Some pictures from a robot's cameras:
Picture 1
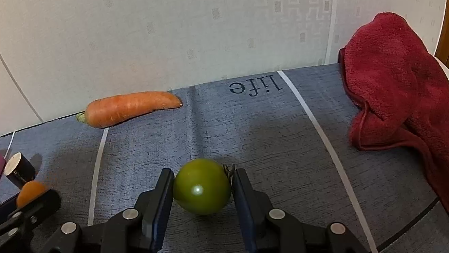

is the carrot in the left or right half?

Left

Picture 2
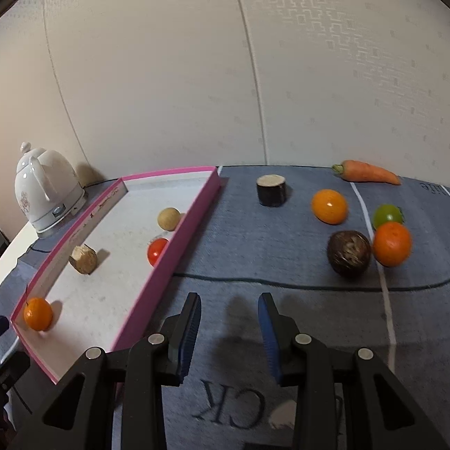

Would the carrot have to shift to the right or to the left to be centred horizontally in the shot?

Left

